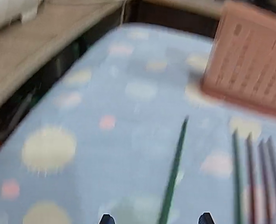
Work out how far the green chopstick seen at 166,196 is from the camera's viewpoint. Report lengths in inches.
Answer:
8.9 inches
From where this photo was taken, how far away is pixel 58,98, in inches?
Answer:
12.7 inches
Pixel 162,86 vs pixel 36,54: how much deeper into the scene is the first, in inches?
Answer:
3.2 inches
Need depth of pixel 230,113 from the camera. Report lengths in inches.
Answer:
13.4 inches
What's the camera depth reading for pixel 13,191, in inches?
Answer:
8.3 inches
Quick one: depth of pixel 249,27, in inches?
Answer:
11.0 inches
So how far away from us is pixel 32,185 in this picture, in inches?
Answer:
8.6 inches
